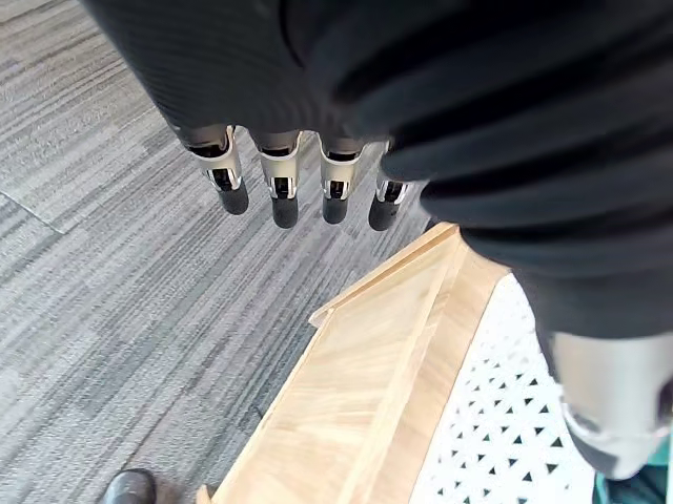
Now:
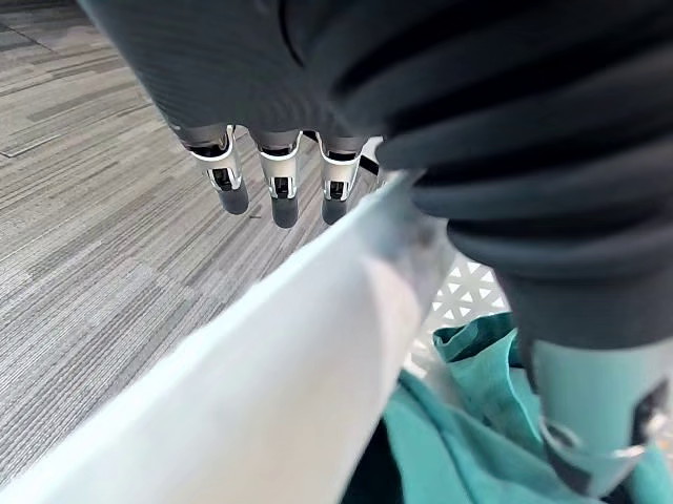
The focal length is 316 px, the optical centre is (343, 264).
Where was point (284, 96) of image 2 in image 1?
on the gripper
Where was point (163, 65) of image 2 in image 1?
on the gripper
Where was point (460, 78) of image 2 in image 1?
on the gripper
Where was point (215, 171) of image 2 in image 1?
on the gripper
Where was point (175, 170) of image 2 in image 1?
hidden
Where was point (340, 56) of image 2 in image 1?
on the gripper
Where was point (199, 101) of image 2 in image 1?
on the gripper
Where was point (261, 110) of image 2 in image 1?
on the gripper
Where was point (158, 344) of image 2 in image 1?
[255, 233]
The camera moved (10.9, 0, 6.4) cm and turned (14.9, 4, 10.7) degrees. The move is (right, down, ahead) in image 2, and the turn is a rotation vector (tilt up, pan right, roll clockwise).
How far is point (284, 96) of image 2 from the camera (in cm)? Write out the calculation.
In image 1: it moves with the camera, so can't triangulate
Depth ≈ 6.7 cm
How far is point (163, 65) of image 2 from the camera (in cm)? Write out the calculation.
In image 1: it moves with the camera, so can't triangulate
Depth ≈ 6.4 cm
